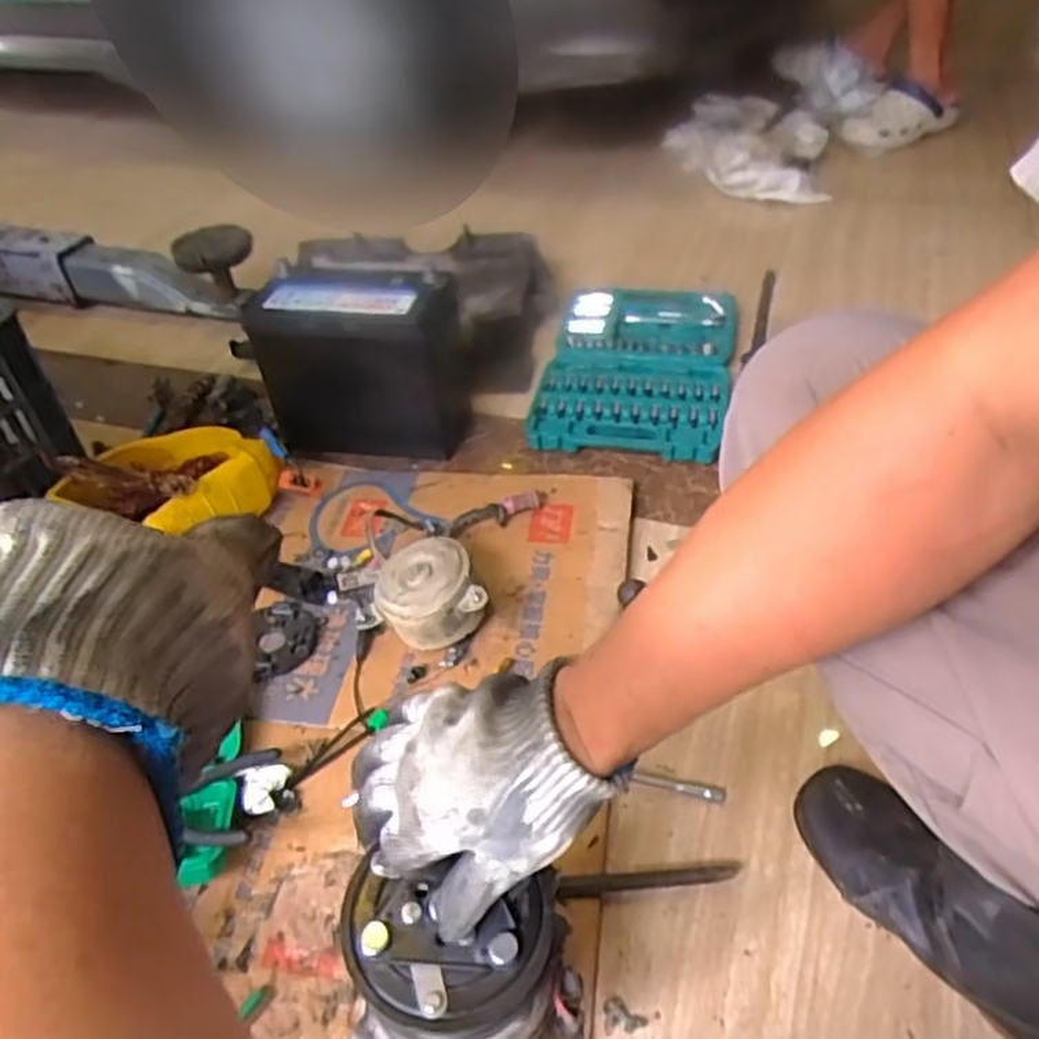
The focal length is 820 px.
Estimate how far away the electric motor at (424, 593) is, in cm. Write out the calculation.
Endpoints: (403, 547), (453, 645)
Actual size ≈ 10.9 cm
Size in pixels = √((453 - 403)² + (645 - 547)²) = 110 px
Distance from the camera = focal length · actual size / size in pixels = 820 · 10.9 / 110 = 81.3 cm
